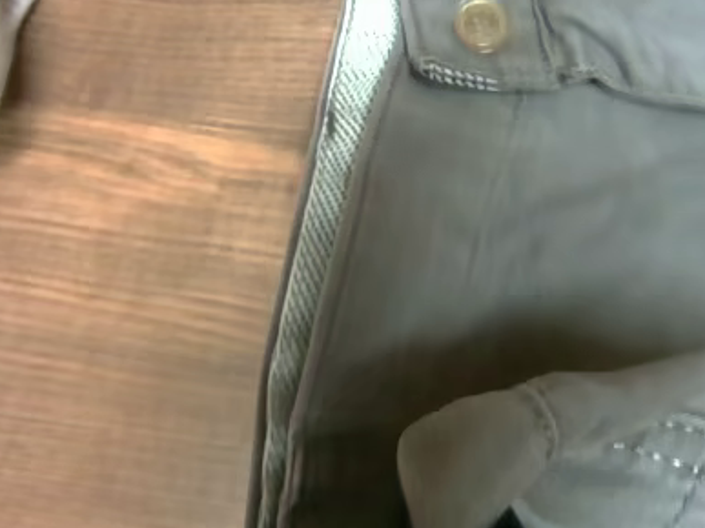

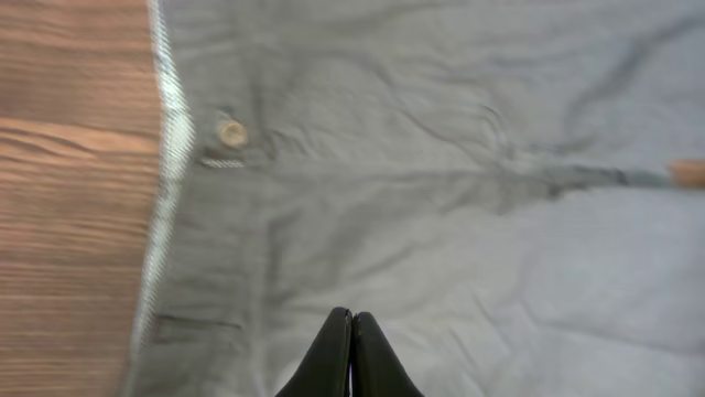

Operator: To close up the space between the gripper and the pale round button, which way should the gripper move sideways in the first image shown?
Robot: Right
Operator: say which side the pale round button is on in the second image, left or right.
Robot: Left
